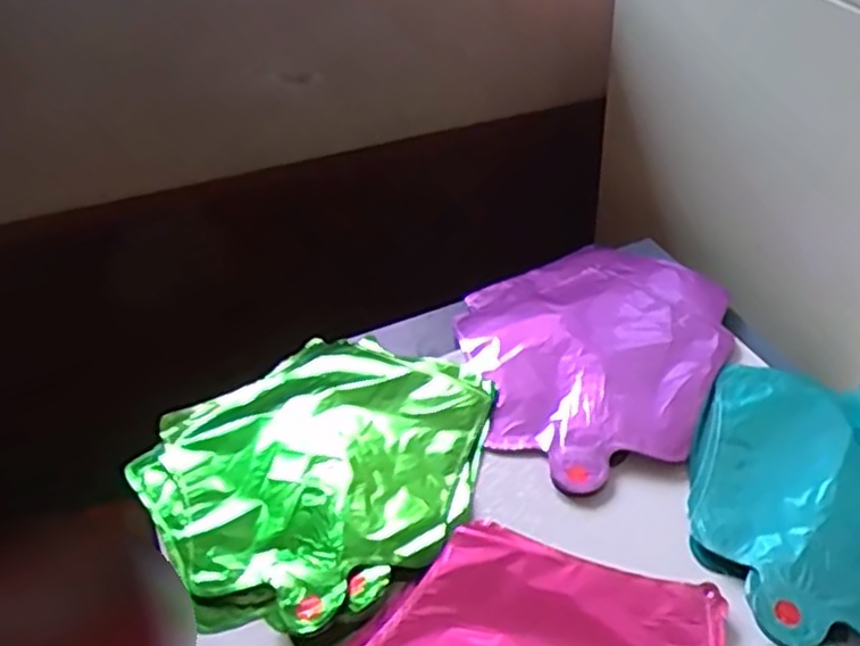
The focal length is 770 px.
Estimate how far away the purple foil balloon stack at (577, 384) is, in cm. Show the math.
Edge pixels: (458, 346), (732, 346)
True size ≈ 24.0 cm
Size in pixels = 732 - 458 = 274 px
Depth = focal length · true size / size in pixels = 770 · 24.0 / 274 = 67.4 cm
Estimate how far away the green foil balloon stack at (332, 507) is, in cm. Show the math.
Edge pixels: (164, 557), (494, 388)
True size ≈ 27.4 cm
Size in pixels = √((494 - 164)² + (557 - 388)²) = 371 px
Depth = focal length · true size / size in pixels = 770 · 27.4 / 371 = 56.9 cm
